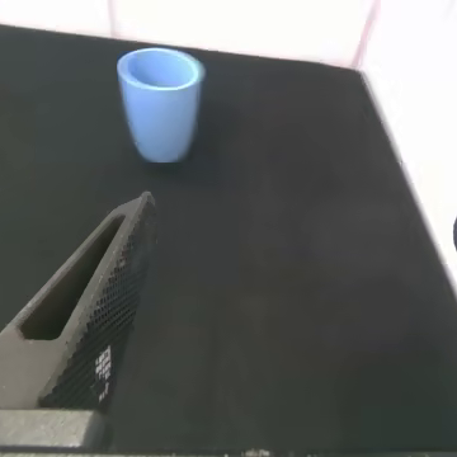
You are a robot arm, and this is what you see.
Would you mind estimating how wide the blue cup is? No need to be exact. Reply in plain English.
The blue cup is roughly 8 cm across.
What is the maximum extent of the blue cup? No need to be exact. Reply in plain English.
Measured along its longest side, the blue cup is about 12 cm.
In this picture, how far from the camera is the blue cup? No need to be exact. Reply in plain English.
The distance from the camera to the blue cup is 45 cm.
